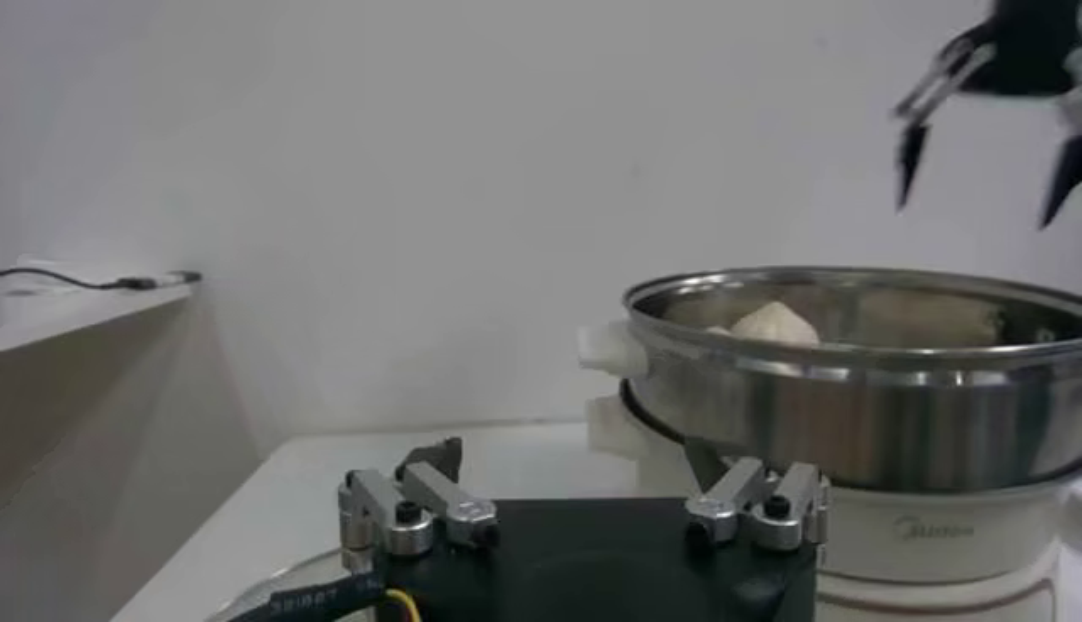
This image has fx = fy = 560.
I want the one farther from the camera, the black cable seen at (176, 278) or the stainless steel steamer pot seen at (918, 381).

the black cable

